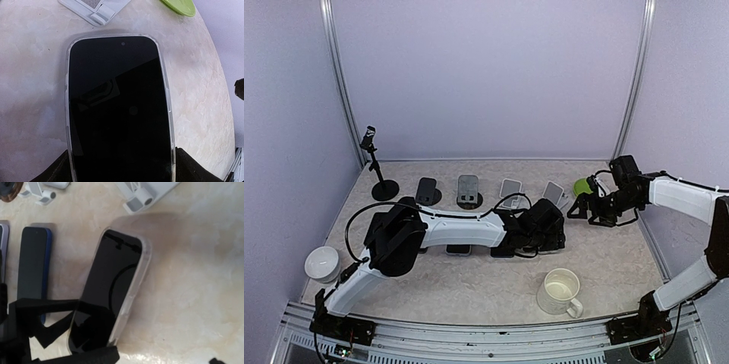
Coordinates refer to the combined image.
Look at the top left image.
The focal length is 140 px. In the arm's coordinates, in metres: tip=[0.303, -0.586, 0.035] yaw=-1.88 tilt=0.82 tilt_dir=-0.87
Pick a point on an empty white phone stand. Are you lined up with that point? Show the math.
Empty white phone stand: pixel (97, 12)
Going straight down, the gripper lands at: (124, 157)
Error right in the image ≈ -0.023 m
Error up in the image ≈ 0.133 m
Image right, in the arm's axes = (cos(yaw), sin(yaw)) = (cos(-1.88), sin(-1.88)) = (-0.304, -0.953)
Image up, in the arm's axes = (-sin(yaw), cos(yaw)) = (0.953, -0.304)
Move = error right × image right + error up × image up = -0.023 × (-0.304, -0.953) + 0.133 × (0.953, -0.304) = (0.134, -0.019) m
New position = tip + move = (0.303, -0.586) + (0.134, -0.019) = (0.437, -0.605) m
Length of the move = √(0.134² + (-0.019)²) = 0.135 m
Lined up (within 0.02 m)? 0.135 ≥ 0.02, so no
